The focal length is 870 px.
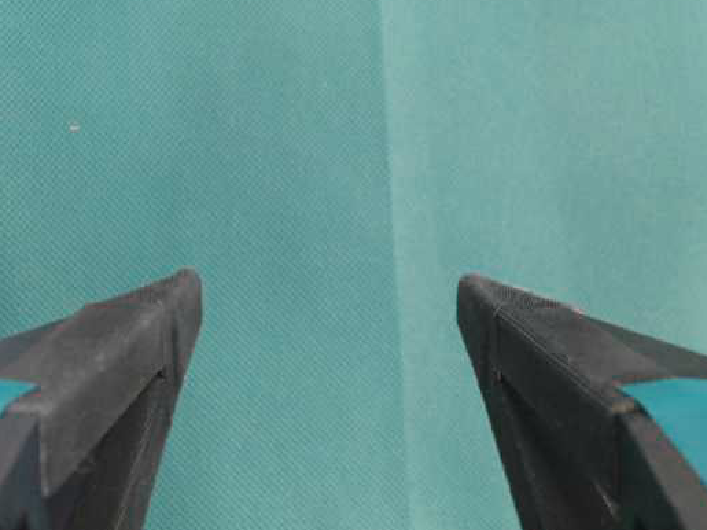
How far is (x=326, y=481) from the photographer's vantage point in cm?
23.5

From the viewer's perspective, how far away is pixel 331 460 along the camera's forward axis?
0.236 m

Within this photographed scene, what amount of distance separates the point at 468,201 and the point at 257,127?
62 mm

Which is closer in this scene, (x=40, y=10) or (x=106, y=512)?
(x=106, y=512)

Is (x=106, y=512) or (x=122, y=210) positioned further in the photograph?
(x=122, y=210)

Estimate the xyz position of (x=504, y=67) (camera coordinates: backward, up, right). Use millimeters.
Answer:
(-249, 56, 43)

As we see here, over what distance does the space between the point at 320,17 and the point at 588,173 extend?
0.087m

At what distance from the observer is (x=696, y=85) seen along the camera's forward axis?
0.838 ft

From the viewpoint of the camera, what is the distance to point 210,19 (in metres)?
0.241

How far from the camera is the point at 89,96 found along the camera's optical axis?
23.6 cm

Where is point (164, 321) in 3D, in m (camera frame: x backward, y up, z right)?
(-0.138, -0.009, -0.030)

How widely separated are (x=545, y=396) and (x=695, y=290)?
0.475 feet

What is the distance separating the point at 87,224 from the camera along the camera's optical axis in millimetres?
233

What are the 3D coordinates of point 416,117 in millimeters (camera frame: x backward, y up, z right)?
(-246, 41, 18)

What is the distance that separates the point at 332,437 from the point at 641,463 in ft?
0.488

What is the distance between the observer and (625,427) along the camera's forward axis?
100 mm

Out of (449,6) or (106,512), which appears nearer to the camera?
(106,512)

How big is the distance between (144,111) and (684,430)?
7.11 inches

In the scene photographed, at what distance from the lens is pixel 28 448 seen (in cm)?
8.7

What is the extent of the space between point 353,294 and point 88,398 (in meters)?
0.141

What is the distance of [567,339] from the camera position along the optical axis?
12.2 centimetres
